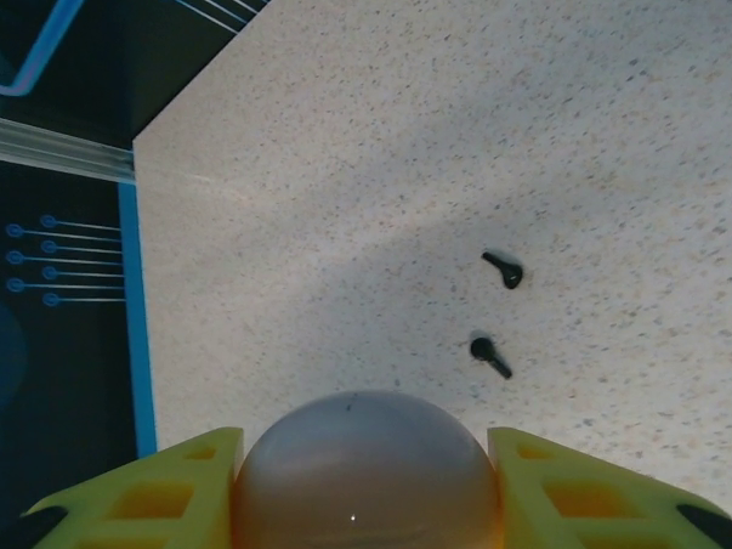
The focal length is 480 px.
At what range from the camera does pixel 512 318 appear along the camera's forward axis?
0.31 meters

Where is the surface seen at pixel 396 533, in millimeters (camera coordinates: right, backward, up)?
(5, -73, -40)

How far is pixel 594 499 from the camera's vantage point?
2.77 inches

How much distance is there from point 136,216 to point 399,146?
500 mm

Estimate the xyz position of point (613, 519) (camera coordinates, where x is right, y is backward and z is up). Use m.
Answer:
(0.032, -0.061, -0.032)

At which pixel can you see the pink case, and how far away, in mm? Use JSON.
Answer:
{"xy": [366, 493], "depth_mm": 74}

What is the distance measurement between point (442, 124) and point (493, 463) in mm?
303

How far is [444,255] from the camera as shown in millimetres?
342

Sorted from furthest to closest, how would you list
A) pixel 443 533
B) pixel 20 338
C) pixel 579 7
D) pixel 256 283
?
pixel 20 338 > pixel 256 283 > pixel 579 7 > pixel 443 533

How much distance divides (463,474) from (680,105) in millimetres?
263

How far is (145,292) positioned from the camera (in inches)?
25.10

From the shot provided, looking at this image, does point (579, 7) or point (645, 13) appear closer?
point (645, 13)

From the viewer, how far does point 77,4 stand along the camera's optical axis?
466 mm

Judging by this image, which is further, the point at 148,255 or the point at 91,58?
the point at 148,255

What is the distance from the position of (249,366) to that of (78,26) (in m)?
0.40

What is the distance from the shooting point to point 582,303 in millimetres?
280

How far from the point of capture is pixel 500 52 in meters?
0.32

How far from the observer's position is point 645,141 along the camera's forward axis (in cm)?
26.4
